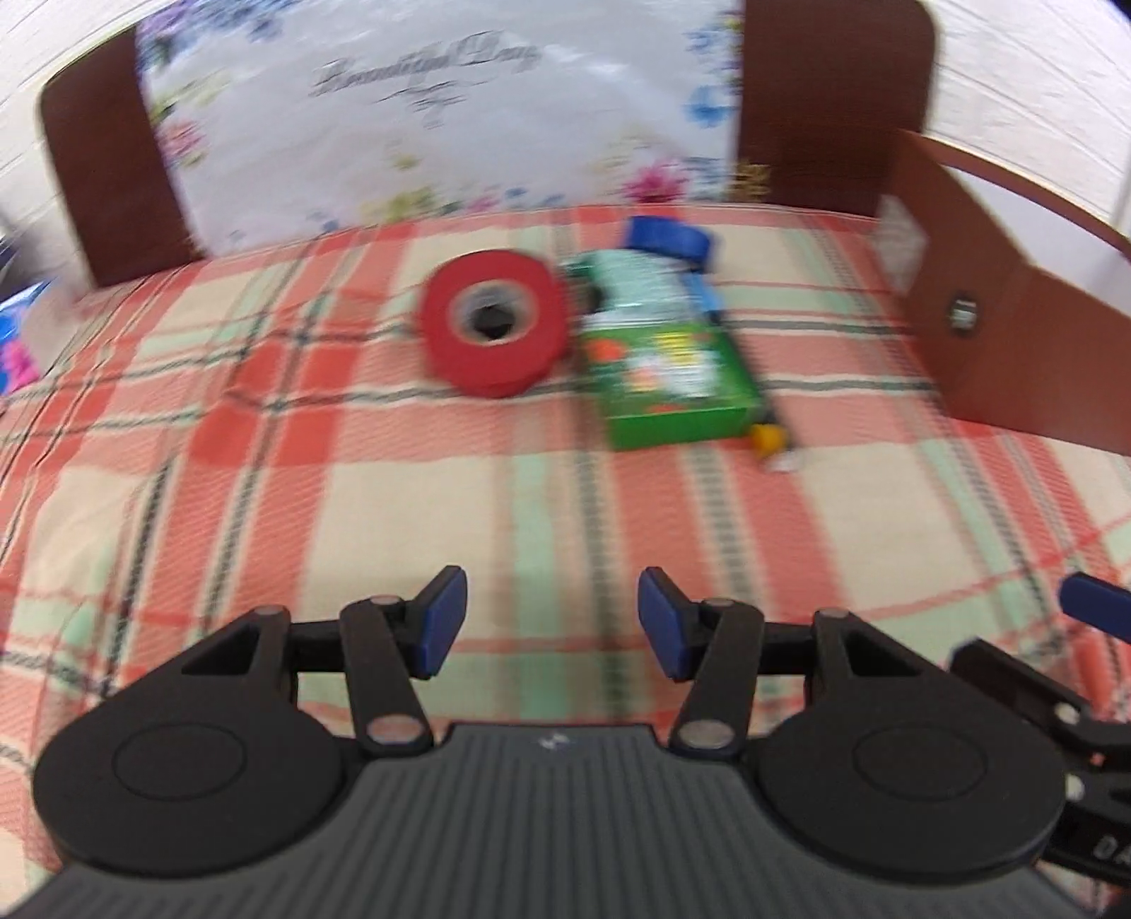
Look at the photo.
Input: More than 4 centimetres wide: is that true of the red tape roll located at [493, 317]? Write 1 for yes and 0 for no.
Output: 1
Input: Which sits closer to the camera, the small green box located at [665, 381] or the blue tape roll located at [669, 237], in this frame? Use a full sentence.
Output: Between the small green box located at [665, 381] and the blue tape roll located at [669, 237], the one more in the foreground is the small green box.
